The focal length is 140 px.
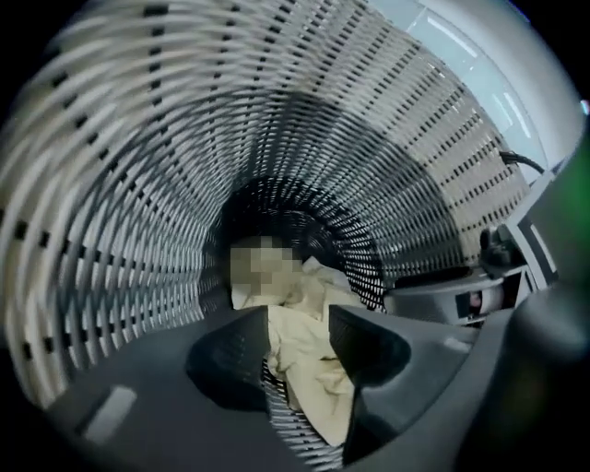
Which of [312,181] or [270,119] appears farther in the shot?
[312,181]

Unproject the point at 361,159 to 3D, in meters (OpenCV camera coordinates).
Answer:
(0.102, -0.121, 0.186)

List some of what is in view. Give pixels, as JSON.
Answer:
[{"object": "yellow garment", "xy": [309, 359]}]

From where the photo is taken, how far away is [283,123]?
0.453 feet

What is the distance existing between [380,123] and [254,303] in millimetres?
332

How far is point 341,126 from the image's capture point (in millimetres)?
155

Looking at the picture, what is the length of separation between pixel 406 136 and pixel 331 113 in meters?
0.106

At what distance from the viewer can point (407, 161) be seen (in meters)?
0.155

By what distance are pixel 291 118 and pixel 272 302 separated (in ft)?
0.903

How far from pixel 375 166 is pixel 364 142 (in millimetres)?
42

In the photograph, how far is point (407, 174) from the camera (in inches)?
6.64

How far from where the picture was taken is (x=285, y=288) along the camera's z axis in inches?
9.52

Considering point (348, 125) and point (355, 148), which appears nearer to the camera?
point (348, 125)

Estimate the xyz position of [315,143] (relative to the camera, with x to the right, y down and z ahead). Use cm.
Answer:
(3.0, -14.2, 18.2)

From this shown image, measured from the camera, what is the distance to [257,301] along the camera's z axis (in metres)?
0.224

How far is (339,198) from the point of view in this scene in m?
0.261

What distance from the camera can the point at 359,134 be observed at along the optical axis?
6.14 inches
